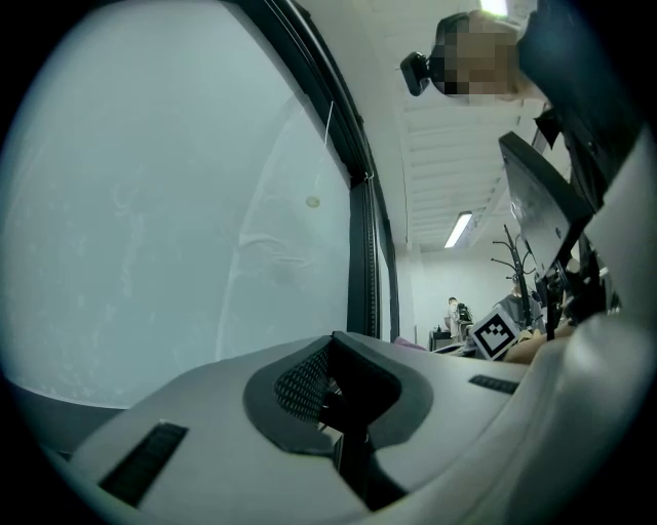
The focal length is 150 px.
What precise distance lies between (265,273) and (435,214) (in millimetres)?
2699

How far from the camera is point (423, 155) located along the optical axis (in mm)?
1333

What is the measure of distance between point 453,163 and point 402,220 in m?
1.00

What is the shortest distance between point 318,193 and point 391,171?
4.770 ft

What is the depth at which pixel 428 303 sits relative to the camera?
2284 mm

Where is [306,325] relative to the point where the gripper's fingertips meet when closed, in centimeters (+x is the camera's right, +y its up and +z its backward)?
(-5.1, -6.3, -16.0)

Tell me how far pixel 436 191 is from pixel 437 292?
1.64 metres

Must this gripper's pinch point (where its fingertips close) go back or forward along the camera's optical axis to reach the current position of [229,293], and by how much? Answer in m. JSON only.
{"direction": "forward", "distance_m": 0.039}

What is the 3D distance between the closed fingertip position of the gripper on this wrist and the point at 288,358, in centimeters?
4.6

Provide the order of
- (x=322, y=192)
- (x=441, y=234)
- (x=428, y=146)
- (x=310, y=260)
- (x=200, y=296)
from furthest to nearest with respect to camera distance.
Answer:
(x=441, y=234) → (x=428, y=146) → (x=322, y=192) → (x=310, y=260) → (x=200, y=296)

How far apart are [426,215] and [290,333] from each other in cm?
263.2

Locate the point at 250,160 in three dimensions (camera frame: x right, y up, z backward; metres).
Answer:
(-0.112, 0.146, -0.184)

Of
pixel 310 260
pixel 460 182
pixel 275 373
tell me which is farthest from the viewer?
pixel 460 182

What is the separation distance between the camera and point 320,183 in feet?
1.24

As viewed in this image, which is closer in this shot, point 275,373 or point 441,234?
point 275,373

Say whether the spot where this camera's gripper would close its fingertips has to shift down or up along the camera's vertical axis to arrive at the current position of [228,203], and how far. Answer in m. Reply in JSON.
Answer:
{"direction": "up", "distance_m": 0.122}

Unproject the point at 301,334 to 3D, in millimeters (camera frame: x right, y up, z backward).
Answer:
(-50, -127, -253)

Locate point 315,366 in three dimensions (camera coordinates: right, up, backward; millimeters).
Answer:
(-9, -64, -83)

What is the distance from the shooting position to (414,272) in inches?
97.93

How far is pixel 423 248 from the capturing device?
2.65 metres

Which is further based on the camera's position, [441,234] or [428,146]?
[441,234]

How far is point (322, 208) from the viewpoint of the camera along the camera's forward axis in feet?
1.24

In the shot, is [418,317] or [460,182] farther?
[418,317]

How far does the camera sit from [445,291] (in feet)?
7.51

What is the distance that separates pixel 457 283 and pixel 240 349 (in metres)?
3.19

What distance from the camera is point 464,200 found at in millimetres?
1760

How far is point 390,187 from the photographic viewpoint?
5.159ft
